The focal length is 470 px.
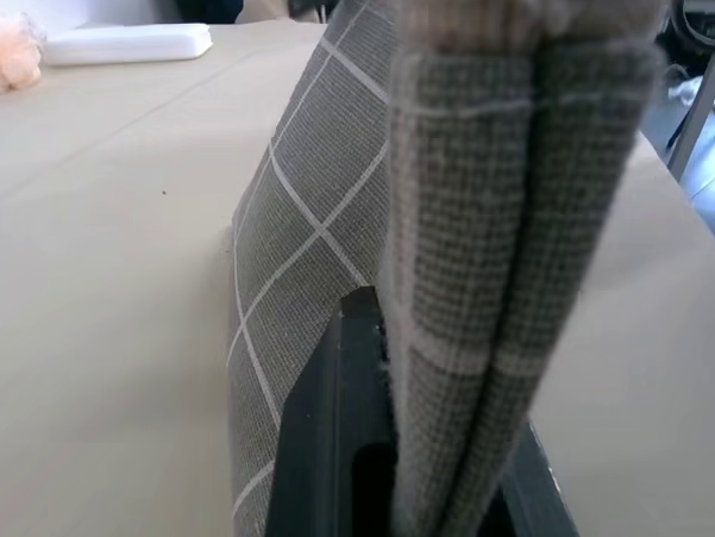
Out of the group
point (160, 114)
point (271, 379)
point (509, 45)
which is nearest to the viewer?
point (509, 45)

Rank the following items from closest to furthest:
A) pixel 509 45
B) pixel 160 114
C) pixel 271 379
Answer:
pixel 509 45
pixel 271 379
pixel 160 114

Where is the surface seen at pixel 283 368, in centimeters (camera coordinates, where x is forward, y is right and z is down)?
(10.7, -1.7, 2.3)

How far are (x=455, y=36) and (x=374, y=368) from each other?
0.137 feet

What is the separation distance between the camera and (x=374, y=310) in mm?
76

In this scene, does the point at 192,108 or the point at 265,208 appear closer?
the point at 265,208

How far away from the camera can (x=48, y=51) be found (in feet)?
1.785

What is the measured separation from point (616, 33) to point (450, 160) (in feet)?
0.066

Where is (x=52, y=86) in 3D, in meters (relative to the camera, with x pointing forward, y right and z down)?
(0.496, -0.332, -0.199)

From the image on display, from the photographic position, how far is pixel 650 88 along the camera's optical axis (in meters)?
0.047

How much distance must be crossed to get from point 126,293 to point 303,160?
0.415ft

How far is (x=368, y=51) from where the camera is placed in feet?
0.381

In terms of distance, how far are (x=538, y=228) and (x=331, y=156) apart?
0.233ft

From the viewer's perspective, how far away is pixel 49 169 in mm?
319

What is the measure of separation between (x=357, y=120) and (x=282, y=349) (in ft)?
0.187

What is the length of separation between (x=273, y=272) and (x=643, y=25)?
3.69 inches

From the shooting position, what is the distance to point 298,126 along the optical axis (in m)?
0.130

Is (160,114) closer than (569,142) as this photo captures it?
No

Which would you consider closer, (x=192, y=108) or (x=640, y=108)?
(x=640, y=108)

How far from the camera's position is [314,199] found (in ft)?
0.377

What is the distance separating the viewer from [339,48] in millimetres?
123

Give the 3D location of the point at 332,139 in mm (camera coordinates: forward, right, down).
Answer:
(115, -6, -32)

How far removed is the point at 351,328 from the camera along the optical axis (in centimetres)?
7.2
